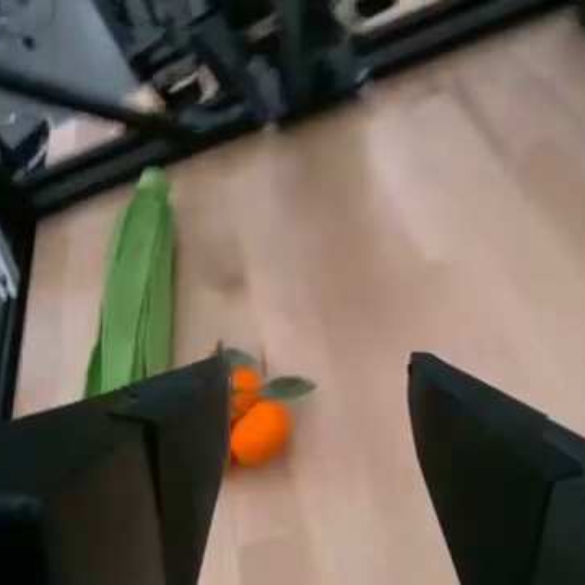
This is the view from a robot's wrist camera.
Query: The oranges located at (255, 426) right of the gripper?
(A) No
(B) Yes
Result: (A)
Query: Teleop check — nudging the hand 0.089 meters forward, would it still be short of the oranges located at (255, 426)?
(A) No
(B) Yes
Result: (B)
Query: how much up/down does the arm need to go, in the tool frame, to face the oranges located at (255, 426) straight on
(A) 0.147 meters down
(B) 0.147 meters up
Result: (A)
